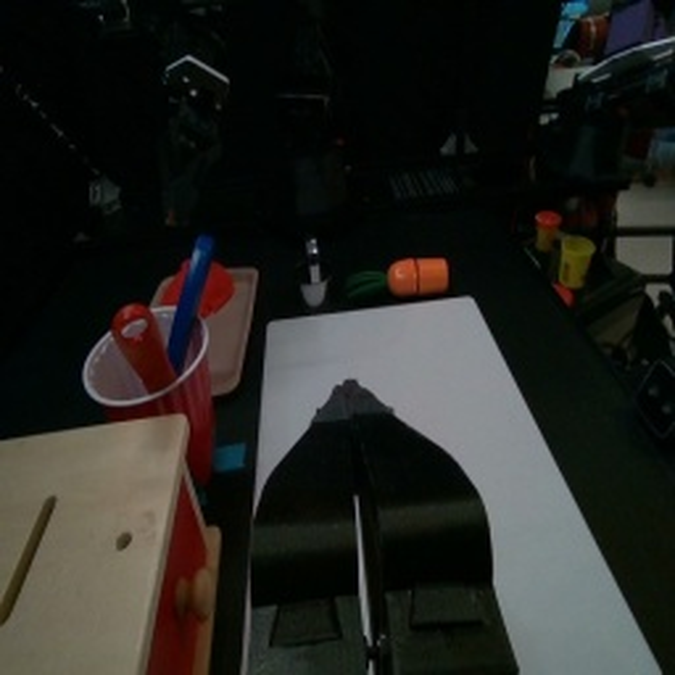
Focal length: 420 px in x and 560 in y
Is there a white board in this image? True or false?
=> True.
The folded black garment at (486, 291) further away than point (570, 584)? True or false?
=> I'd need a view that shows the folded black garment, and this one doesn't.
